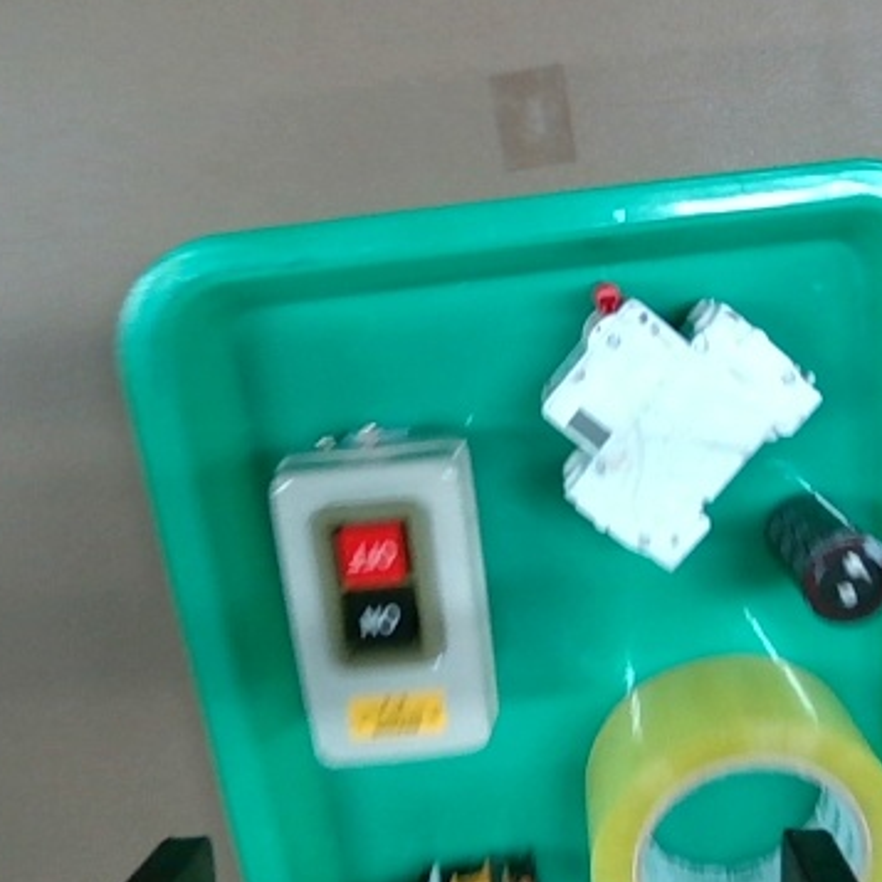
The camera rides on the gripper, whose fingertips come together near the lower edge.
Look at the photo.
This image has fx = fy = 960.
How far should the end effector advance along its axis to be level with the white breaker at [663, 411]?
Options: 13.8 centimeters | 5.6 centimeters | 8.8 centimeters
13.8 centimeters
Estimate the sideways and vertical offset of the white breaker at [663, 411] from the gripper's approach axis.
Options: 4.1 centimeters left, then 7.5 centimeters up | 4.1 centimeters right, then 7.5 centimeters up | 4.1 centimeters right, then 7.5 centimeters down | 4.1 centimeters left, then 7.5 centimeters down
4.1 centimeters right, then 7.5 centimeters up
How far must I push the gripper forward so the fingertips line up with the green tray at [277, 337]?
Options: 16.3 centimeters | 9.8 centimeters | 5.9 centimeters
16.3 centimeters
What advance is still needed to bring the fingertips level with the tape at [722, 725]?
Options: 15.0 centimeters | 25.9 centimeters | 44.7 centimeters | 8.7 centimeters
15.0 centimeters
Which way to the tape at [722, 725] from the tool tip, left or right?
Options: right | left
right
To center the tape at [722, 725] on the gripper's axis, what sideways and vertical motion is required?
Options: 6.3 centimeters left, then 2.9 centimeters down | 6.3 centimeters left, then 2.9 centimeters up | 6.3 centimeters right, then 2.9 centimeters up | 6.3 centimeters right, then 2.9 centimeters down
6.3 centimeters right, then 2.9 centimeters down
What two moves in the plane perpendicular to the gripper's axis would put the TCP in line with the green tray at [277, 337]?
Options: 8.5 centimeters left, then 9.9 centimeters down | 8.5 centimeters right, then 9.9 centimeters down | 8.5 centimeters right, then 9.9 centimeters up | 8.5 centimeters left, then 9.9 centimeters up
8.5 centimeters left, then 9.9 centimeters up
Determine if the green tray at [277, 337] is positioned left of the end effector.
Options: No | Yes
Yes
